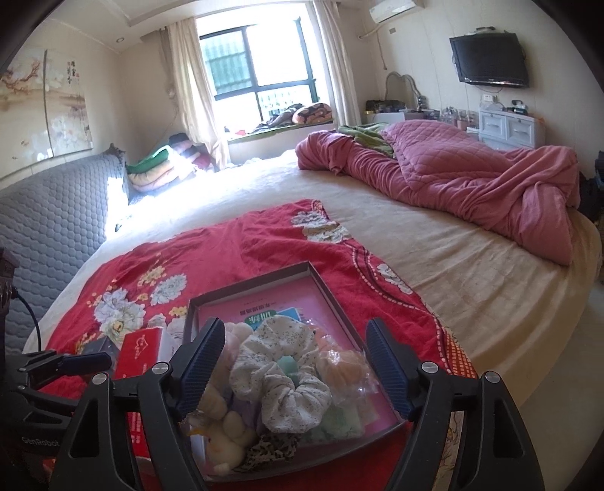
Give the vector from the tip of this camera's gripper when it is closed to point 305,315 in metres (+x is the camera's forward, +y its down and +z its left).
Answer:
(0.208, 0.048, -0.010)

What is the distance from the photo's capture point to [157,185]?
5.348 ft

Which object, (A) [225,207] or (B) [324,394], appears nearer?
(B) [324,394]

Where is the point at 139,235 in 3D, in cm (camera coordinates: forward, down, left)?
(86.6, -10.2, 70.6)

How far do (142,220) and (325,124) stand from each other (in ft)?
8.477

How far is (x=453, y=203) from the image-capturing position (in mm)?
469

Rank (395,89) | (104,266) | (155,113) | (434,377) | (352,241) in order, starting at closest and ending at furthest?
(434,377), (352,241), (104,266), (155,113), (395,89)

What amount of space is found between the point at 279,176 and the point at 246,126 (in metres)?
2.612

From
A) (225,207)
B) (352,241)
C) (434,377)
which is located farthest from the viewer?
(225,207)

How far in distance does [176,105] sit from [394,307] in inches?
119.35

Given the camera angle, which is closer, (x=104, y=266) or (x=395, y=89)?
(x=104, y=266)

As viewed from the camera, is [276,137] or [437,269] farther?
[276,137]

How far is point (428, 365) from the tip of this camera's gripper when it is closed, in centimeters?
7.5

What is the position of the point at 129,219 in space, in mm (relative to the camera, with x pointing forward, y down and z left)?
(1194, -253, 1074)

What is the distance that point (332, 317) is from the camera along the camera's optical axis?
1.061 ft

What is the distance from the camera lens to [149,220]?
1.037m

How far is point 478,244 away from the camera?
0.377m

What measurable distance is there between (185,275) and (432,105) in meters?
2.889

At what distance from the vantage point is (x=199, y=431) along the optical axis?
0.159 m

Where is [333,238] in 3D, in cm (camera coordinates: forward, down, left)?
(51.2, -4.5, -7.9)

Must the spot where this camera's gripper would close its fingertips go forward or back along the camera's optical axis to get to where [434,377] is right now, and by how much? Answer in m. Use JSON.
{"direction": "back", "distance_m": 0.063}

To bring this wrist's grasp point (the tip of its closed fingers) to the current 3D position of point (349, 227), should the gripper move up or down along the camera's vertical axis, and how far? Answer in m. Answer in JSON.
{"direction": "up", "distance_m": 0.113}

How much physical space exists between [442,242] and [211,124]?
8.674ft

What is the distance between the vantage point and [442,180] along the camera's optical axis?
52.1cm

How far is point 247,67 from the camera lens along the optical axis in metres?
2.614

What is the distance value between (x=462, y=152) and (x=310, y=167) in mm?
734

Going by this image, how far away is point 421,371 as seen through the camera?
0.231ft
